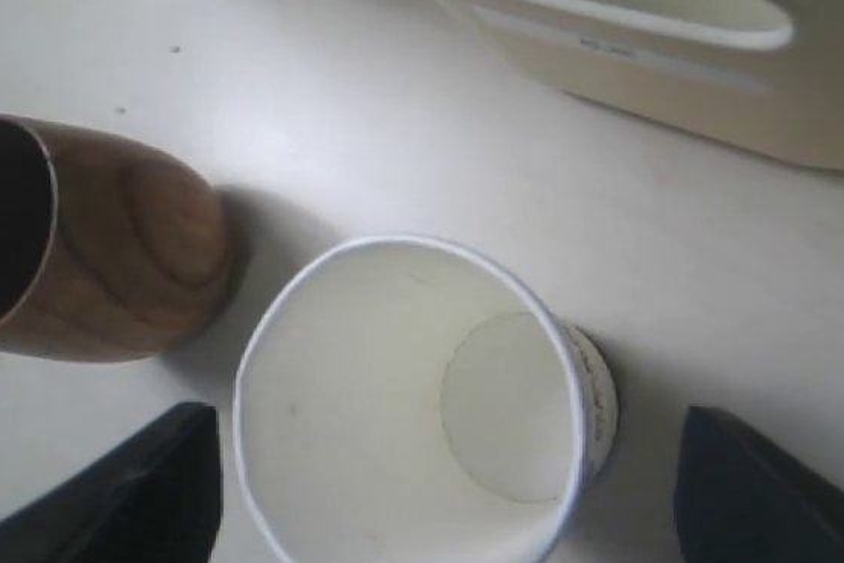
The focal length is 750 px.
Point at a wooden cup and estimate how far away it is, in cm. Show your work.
Pixel: (102, 251)
Endpoints: (101, 133), (101, 361)
Size in pixels = 361 - 133 = 228 px
Physical size ≈ 7.0 cm
Depth = focal length * physical size / size in pixels = 750 * 7.0 / 228 = 23.0 cm
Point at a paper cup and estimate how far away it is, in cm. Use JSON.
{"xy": [426, 422], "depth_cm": 22.3}
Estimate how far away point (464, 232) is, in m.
0.238
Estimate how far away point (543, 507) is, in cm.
20.8
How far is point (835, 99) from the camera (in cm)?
13.1
